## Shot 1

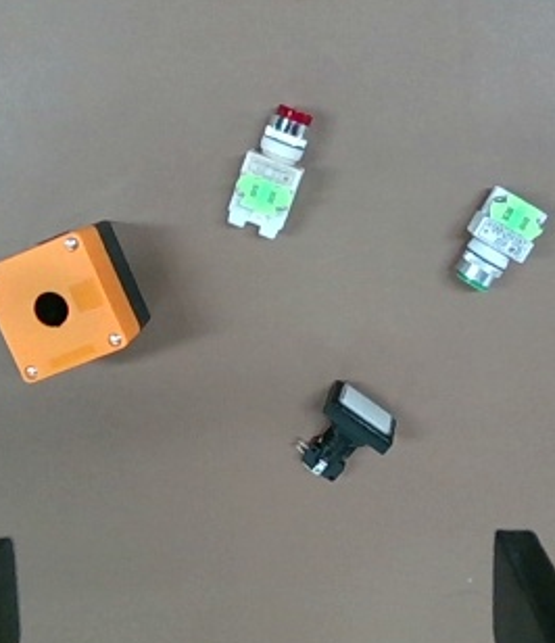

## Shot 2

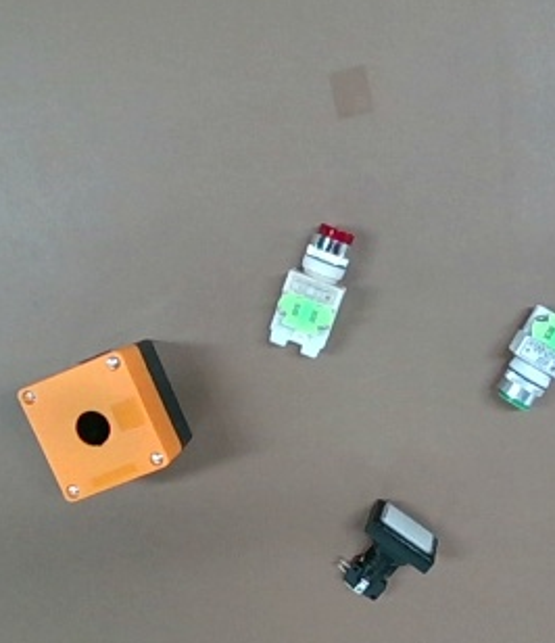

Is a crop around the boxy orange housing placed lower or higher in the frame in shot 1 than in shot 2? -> Higher
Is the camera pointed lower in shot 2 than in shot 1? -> No
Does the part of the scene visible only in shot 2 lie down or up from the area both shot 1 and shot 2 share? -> Up
